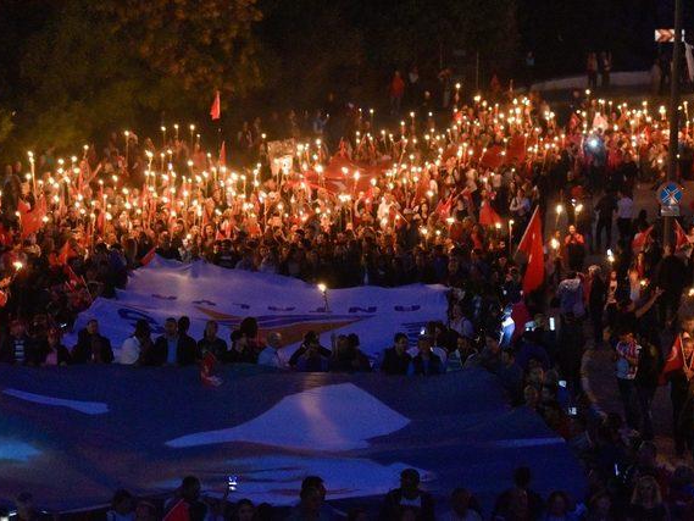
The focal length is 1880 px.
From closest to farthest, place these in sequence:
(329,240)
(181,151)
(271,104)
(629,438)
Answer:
(629,438) < (329,240) < (181,151) < (271,104)

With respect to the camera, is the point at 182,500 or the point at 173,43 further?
the point at 173,43

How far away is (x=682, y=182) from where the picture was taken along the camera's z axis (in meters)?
35.3

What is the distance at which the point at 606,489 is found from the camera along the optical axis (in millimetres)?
12913

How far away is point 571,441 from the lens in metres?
14.4

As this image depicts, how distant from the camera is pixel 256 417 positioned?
14459 millimetres

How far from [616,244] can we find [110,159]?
971 cm

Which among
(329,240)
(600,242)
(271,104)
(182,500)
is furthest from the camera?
(271,104)

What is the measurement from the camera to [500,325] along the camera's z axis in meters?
19.3

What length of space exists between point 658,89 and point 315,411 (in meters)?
37.0

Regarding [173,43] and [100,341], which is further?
[173,43]

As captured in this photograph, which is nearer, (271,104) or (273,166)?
(273,166)

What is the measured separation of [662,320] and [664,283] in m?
0.74

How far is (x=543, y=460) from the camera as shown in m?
13.4

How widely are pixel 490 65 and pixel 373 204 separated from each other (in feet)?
79.8

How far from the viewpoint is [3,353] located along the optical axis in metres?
16.6

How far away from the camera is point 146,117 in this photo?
40016 millimetres

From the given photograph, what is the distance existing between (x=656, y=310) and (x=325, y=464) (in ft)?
31.6

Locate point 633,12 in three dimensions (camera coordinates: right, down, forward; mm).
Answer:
(9682, -8364, 63660)

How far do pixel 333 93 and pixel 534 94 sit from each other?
192 inches

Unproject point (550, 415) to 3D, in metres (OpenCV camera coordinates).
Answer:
(1.59, 1.21, 14.71)

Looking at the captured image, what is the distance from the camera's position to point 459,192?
28944mm

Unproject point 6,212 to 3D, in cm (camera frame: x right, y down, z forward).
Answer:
(-491, -69, 2719)
